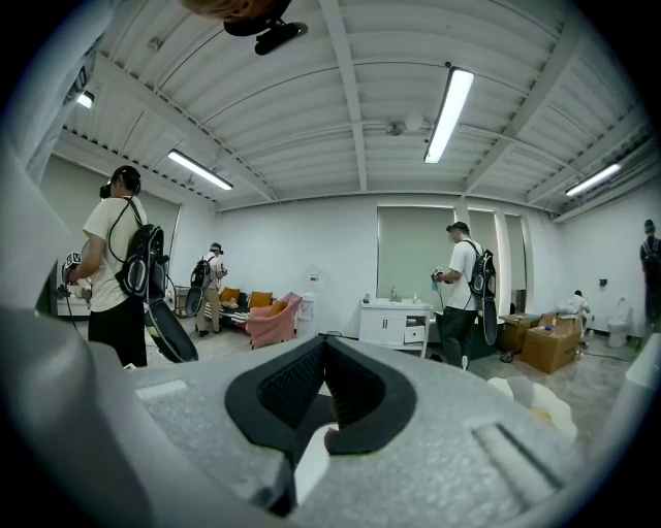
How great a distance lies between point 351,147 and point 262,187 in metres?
1.82

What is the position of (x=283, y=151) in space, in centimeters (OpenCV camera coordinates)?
(-63.1, -161.3, 196.5)

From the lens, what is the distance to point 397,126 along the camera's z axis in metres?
1.11

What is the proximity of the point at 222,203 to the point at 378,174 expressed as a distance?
383.9cm

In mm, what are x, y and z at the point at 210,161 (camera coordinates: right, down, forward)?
(-1943, -1668, 1979)

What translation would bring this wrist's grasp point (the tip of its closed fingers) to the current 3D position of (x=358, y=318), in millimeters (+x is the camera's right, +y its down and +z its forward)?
(560, 931, 2462)

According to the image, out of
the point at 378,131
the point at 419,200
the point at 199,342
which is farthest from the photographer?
the point at 419,200

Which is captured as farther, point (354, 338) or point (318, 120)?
point (354, 338)

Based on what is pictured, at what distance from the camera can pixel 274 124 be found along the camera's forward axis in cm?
147.5

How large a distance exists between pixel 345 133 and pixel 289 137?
0.71 meters

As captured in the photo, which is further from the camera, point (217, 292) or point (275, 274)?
point (275, 274)

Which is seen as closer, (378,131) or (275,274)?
(378,131)

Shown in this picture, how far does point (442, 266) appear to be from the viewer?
7.870 feet

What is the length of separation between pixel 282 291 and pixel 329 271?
3.362ft

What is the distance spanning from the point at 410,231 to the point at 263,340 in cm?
289.7

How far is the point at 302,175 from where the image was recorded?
2.59m

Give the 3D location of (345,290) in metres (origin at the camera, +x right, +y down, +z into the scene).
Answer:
(0.327, 0.512, 2.691)

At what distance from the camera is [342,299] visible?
268.0cm

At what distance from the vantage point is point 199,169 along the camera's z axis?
1.73m

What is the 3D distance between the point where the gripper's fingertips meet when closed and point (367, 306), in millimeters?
2157

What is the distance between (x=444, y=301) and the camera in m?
2.31

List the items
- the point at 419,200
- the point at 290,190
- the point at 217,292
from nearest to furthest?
1. the point at 217,292
2. the point at 419,200
3. the point at 290,190

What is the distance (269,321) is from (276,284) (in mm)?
1342

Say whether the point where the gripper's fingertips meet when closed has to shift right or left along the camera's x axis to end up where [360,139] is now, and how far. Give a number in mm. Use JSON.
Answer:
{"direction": "right", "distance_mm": 403}

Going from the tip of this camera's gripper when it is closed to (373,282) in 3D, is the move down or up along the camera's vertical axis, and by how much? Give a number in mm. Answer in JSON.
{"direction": "down", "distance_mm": 307}

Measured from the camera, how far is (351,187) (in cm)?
270.1

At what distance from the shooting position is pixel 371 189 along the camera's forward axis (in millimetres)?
2604
